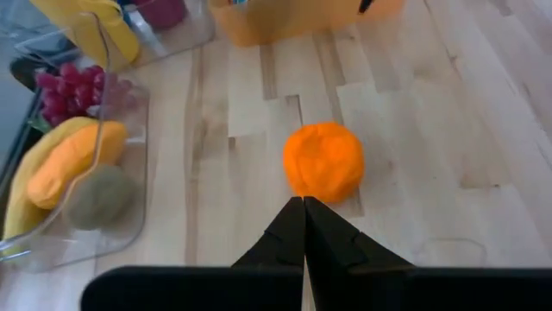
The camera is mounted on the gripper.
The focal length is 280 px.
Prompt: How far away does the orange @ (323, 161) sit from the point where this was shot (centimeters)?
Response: Approximately 22.9 centimeters.

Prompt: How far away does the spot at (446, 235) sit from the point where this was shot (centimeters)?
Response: Approximately 23.5 centimeters.

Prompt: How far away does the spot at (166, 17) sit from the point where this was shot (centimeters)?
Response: Approximately 42.9 centimeters.

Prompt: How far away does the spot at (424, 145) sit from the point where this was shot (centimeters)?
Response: Approximately 27.5 centimeters.

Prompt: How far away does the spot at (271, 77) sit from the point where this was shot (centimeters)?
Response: Approximately 35.5 centimeters.

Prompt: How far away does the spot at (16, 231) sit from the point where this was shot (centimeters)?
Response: Approximately 27.9 centimeters.

